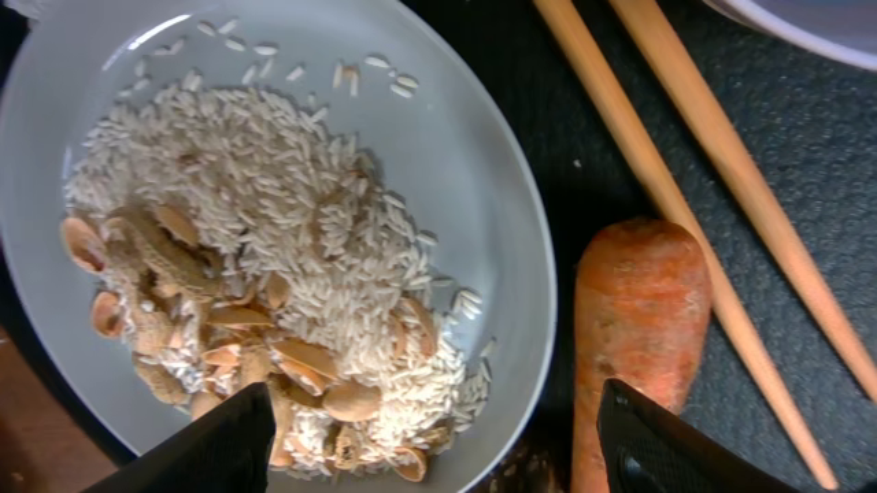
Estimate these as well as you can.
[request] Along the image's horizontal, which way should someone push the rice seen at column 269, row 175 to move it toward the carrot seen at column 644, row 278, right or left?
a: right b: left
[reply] a
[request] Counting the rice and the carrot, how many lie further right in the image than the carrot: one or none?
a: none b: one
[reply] a
